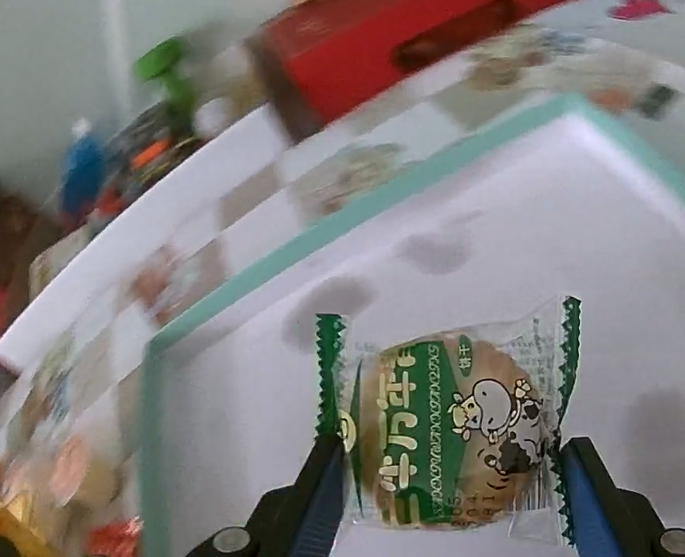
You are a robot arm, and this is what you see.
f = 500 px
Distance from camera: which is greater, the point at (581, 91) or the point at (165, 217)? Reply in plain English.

Of the point at (581, 91) and the point at (165, 217), the more remote from the camera is the point at (165, 217).

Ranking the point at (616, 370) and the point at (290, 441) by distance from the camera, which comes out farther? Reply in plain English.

Comparing the point at (290, 441) and the point at (616, 370), the more distant object is the point at (290, 441).

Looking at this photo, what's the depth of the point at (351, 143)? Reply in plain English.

Along the camera's viewing axis, the point at (351, 143) is 35.7 centimeters out.

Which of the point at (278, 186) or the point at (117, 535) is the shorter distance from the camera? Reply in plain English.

Between the point at (278, 186) and the point at (117, 535), the one that comes first in depth is the point at (117, 535).

